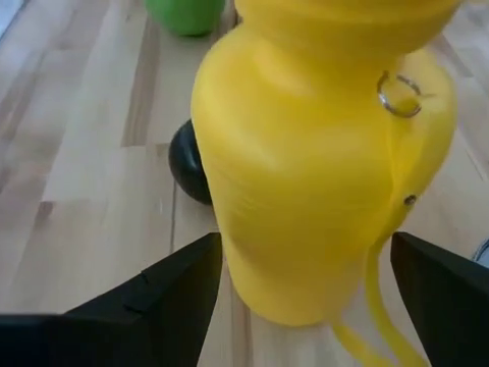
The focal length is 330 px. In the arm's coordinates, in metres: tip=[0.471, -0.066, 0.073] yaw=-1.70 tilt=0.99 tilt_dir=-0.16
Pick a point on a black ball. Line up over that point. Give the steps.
Black ball: pixel (186, 167)
Where the gripper would land: (309, 244)
Offset right in the picture ≈ -0.061 m
Offset up in the picture ≈ 0.071 m
Picture right, in the arm's axes = (cos(yaw), sin(yaw)) = (cos(-1.70), sin(-1.70)) = (-0.129, -0.992)
Picture up, in the arm's axes = (-sin(yaw), cos(yaw)) = (0.992, -0.129)
Move = offset right · picture right + offset up · picture up = -0.061 · (-0.129, -0.992) + 0.071 · (0.992, -0.129) = (0.078, 0.051) m
Goal = tip + move = (0.471, -0.066) + (0.078, 0.051) = (0.549, -0.015) m
Distance to move = √(0.078² + 0.051²) = 0.093 m
Lined up to begin with (within 0.02 m)? 0.093 ≥ 0.02, so no
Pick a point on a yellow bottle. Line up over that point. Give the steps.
Yellow bottle: pixel (324, 100)
Where the gripper would land: (309, 244)
Offset right in the picture ≈ -0.001 m
Offset up in the picture ≈ 0.014 m
Picture right, in the arm's axes = (cos(yaw), sin(yaw)) = (cos(-1.70), sin(-1.70)) = (-0.129, -0.992)
Picture up, in the arm's axes = (-sin(yaw), cos(yaw)) = (0.992, -0.129)
Move = offset right · picture right + offset up · picture up = -0.001 · (-0.129, -0.992) + 0.014 · (0.992, -0.129) = (0.014, -0.001) m
Goal = tip + move = (0.471, -0.066) + (0.014, -0.001) = (0.485, -0.067) m
Distance to move = √(0.014² + (-0.001)²) = 0.014 m
Lined up to begin with (within 0.02 m)? 0.014 < 0.02, so yes
